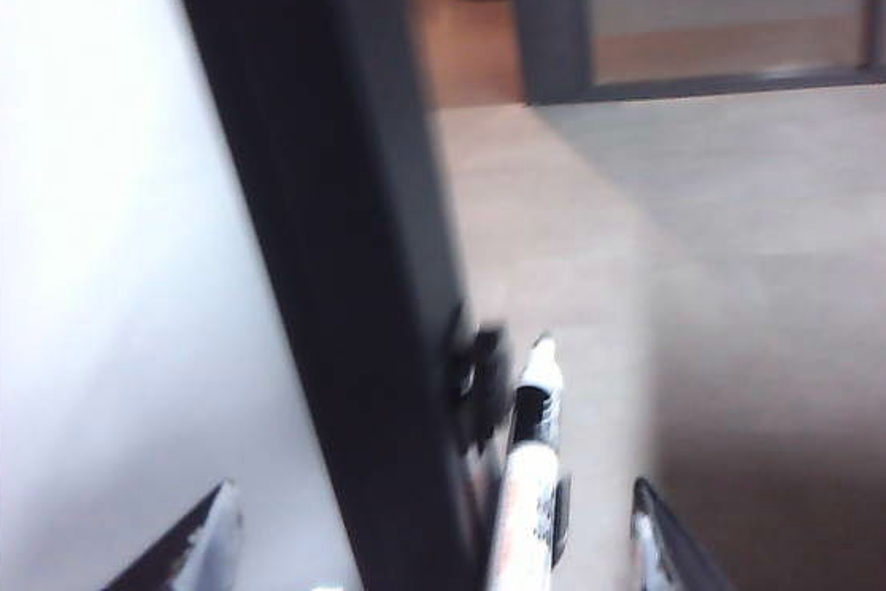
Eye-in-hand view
1. Depth to the marker pen located at (523, 494), please.
A. 0.33 m B. 0.58 m C. 0.10 m D. 0.19 m
D
2. Exercise: find the lateral displacement from the fingertips to the marker pen located at (523, 494). [metres] Round it.
right: 0.01 m
3. What is the up/down distance the TCP must travel in the tool frame to align with the marker pen located at (523, 494)?
A. down: 0.08 m B. up: 0.08 m
A
